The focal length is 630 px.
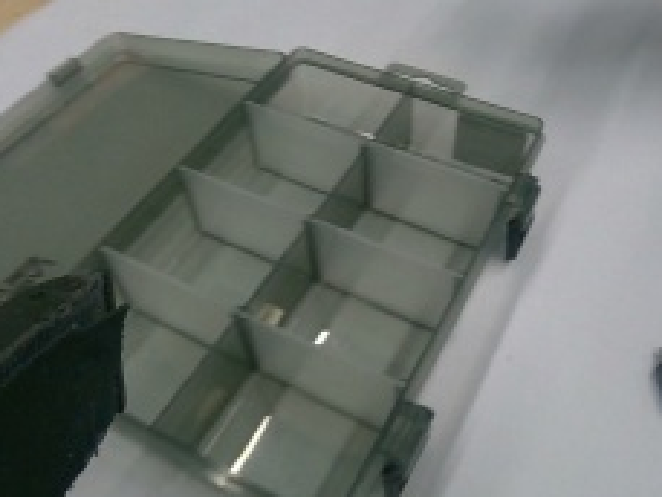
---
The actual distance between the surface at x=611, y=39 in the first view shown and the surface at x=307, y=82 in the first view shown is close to 198 millimeters.
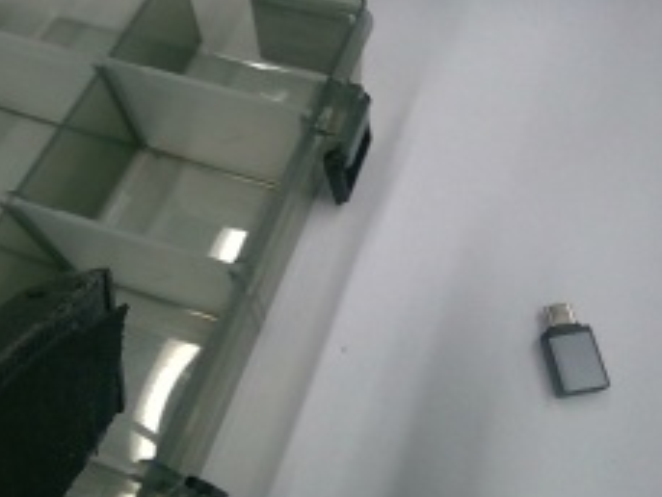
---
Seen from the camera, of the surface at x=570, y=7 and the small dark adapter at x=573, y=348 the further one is the surface at x=570, y=7.
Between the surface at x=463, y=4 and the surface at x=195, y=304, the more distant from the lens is the surface at x=463, y=4.
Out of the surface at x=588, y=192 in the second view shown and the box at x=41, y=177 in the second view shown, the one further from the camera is the surface at x=588, y=192 in the second view shown.
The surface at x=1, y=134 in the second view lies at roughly 216 millimeters from the camera.
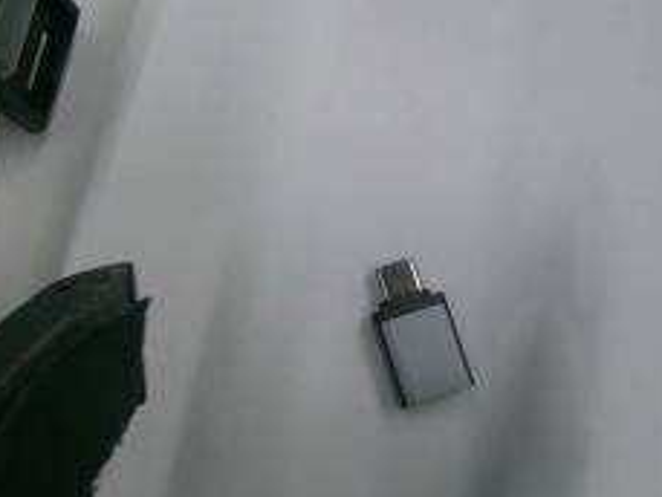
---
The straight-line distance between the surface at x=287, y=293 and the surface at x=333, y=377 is 18 millimeters.
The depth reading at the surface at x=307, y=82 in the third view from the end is 315 millimeters.
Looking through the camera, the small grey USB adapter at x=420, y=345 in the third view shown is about 113 millimeters away.
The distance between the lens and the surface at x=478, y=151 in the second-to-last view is 209 millimeters.
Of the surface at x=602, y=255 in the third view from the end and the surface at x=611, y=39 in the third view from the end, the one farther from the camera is the surface at x=611, y=39 in the third view from the end.
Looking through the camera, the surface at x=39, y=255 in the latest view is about 119 millimeters away.
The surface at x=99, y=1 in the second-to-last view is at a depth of 224 millimeters.
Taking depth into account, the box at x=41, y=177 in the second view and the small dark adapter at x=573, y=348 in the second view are 150 millimeters apart.
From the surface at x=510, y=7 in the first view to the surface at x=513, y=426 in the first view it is 287 millimeters.
